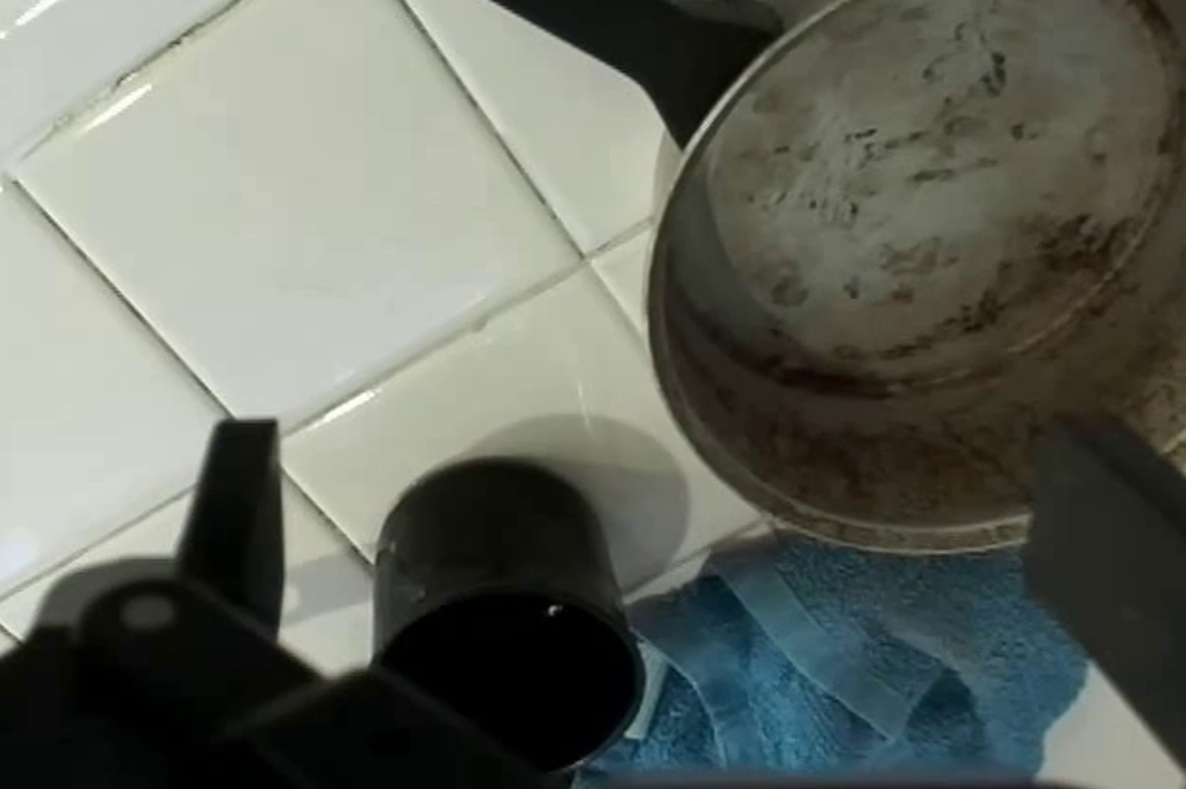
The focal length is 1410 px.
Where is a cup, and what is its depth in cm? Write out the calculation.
Location: (497, 531)
Edges: (390, 514), (642, 685)
Apparent size = √((642 − 390)² + (685 − 514)²) = 305 px
Real size ≈ 8.4 cm
Distance = focal length × real size / apparent size = 1410 × 8.4 / 305 = 38.8 cm
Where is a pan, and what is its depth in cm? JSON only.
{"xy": [953, 171], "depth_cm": 36.6}
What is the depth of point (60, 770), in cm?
11.3
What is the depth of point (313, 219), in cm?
37.4
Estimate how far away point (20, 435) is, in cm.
40.6
